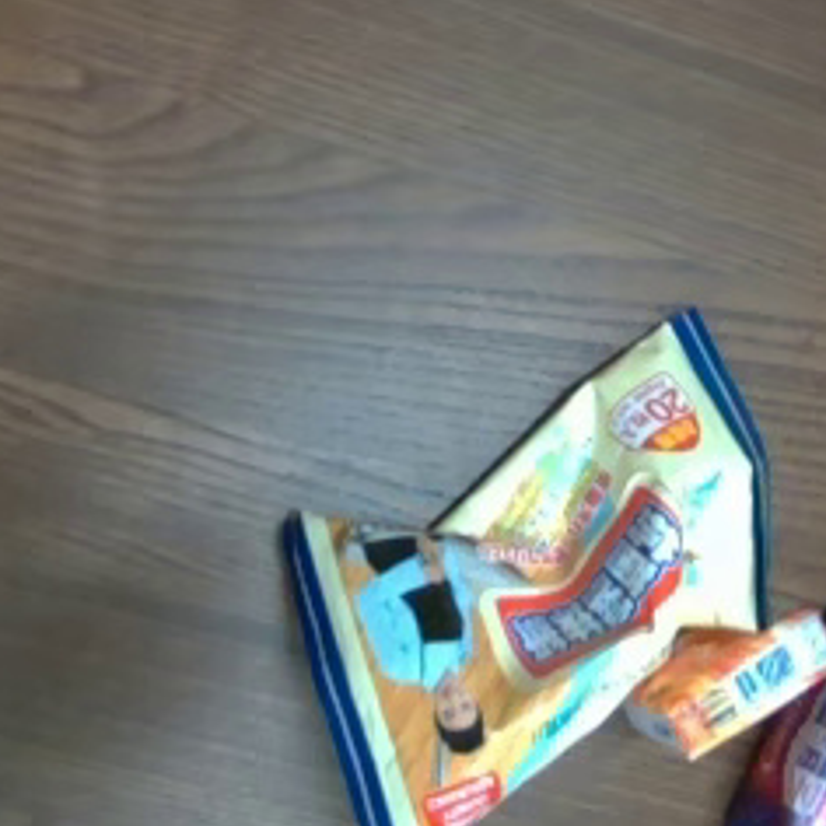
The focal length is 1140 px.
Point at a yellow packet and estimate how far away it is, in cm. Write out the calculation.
Location: (488, 621)
Opposite edges: (327, 713), (769, 479)
Apparent size = sqrt((769 - 327)**2 + (713 - 479)**2) = 500 px
Real size ~ 19.8 cm
Depth = focal length * real size / apparent size = 1140 * 19.8 / 500 = 45.1 cm
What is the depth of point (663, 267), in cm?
48.7
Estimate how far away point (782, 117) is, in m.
0.499
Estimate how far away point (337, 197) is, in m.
0.464
